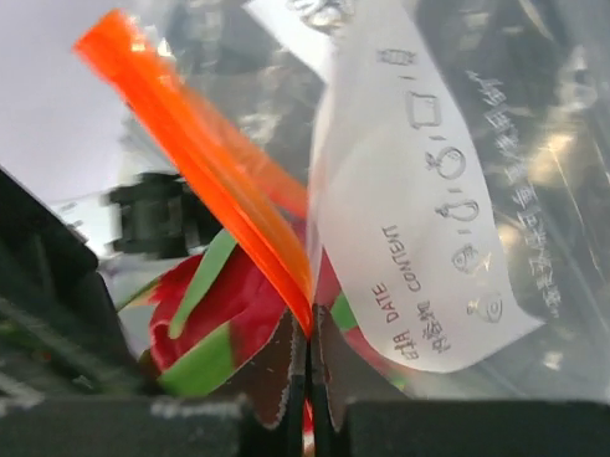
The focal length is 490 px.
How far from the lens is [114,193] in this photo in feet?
1.535

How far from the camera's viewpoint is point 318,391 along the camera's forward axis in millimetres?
83

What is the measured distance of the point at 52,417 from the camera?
3.3 cm

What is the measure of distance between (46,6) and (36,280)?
2.120 feet

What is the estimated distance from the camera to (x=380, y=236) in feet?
0.575

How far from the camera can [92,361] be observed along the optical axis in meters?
0.110

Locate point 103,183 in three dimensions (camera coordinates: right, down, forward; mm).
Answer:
(-331, -74, 808)

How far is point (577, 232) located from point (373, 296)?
0.219 meters

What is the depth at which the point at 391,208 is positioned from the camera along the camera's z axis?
7.09 inches

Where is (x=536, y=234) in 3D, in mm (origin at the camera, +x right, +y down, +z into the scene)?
(160, 4, 333)

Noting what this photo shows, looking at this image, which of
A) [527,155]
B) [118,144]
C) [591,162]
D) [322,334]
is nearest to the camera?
[322,334]

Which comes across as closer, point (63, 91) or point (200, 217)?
point (200, 217)

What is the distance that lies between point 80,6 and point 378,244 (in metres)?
0.645

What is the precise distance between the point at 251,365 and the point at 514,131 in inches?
12.33

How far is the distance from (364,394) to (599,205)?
11.79 inches

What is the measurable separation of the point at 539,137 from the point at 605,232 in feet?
0.258

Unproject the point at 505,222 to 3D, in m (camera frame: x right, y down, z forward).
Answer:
(0.141, -0.004, 0.340)

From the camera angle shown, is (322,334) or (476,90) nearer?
(322,334)

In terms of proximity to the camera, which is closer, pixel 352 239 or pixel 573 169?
pixel 352 239

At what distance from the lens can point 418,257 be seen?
180 mm

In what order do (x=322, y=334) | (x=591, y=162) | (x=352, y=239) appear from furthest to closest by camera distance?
(x=591, y=162), (x=352, y=239), (x=322, y=334)

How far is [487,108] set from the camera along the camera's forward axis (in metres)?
0.353

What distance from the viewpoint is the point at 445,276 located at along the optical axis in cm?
18.3
